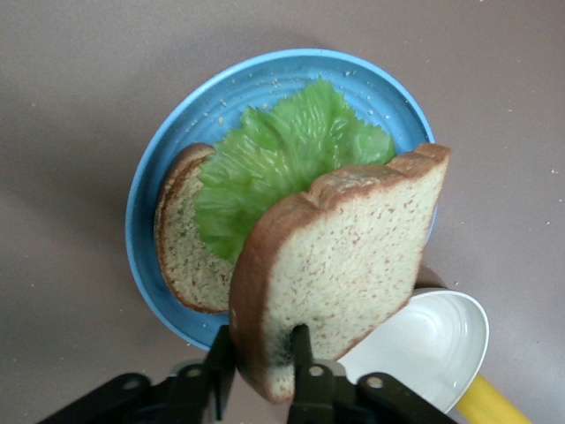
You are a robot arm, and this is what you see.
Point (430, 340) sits 34 centimetres from the camera.
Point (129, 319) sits 22 centimetres from the camera.
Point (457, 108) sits 25 centimetres from the camera.
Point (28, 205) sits 17 centimetres from the camera.
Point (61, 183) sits 18 centimetres from the camera.
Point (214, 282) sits 20 centimetres from the camera.
